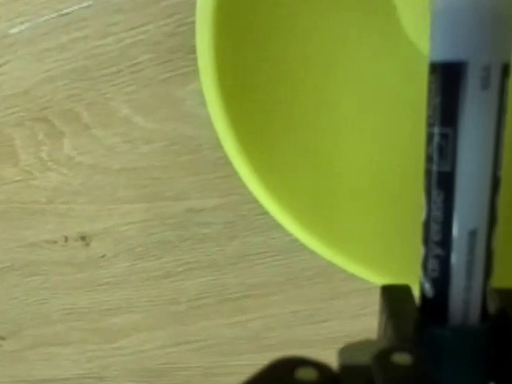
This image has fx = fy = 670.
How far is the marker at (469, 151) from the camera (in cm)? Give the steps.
Physical size ≈ 1.6 cm
Edges: (426, 150), (500, 153)
Size in the image = sqrt((500 - 426)^2 + (153 - 150)^2) = 74 px
Distance = focal length * physical size / size in the image = 670 * 1.6 / 74 = 14.5 cm
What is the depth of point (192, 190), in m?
0.320
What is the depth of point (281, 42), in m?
0.201
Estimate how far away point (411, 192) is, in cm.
23.0
